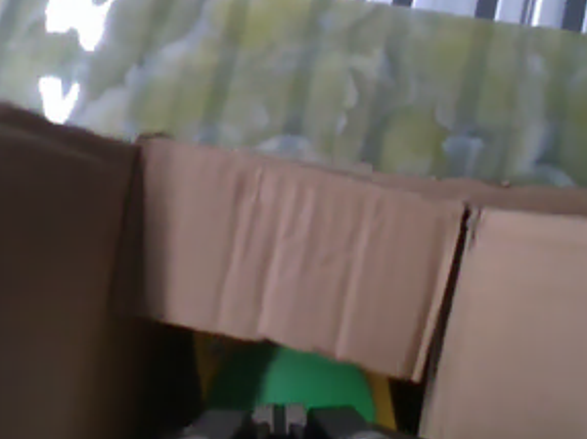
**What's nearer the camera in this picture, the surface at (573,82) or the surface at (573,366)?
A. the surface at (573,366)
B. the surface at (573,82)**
A.

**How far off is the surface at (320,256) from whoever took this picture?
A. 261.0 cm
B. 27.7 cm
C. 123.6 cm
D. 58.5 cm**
B.

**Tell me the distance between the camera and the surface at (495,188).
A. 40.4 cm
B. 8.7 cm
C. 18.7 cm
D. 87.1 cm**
A.

